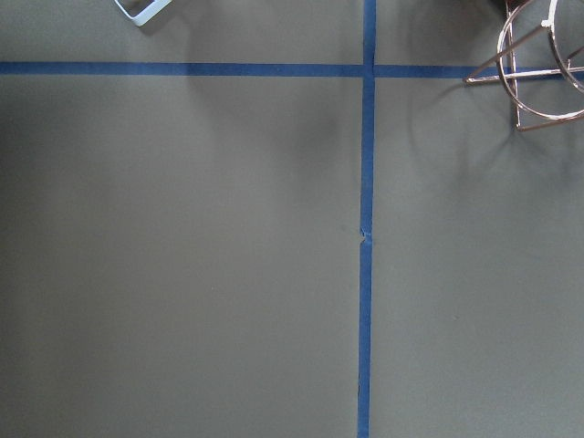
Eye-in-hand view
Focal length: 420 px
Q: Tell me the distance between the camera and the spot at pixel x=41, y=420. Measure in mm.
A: 357 mm
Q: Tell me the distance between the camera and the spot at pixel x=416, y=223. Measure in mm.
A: 353 mm
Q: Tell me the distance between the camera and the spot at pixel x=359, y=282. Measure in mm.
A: 355 mm
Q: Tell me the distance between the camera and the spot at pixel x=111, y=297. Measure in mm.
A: 351 mm
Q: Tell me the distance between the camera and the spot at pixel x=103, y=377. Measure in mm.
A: 355 mm
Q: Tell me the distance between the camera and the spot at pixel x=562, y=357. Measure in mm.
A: 364 mm
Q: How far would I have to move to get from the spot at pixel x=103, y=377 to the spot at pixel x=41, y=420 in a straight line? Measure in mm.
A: 65 mm
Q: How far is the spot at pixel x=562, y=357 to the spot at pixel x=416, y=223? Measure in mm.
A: 174 mm
